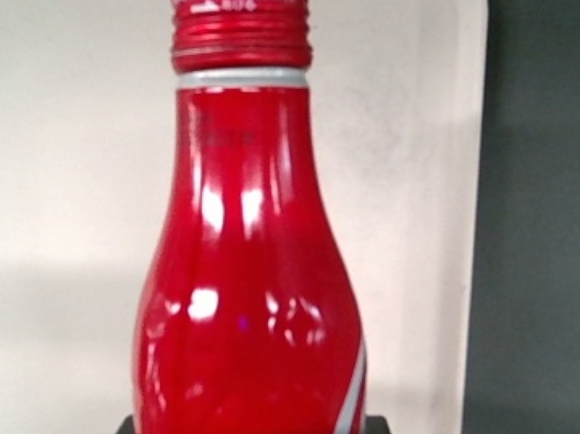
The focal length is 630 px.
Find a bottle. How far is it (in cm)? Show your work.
Location: (249, 357)
Edges: (142, 292), (353, 292)
Span in the image = 353 - 142 = 211 px
Physical span ≈ 4.2 cm
Depth = focal length × physical span / span in the image = 630 × 4.2 / 211 = 12.5 cm
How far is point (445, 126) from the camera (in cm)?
24.5
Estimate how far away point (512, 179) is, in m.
0.242
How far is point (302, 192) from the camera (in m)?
0.121
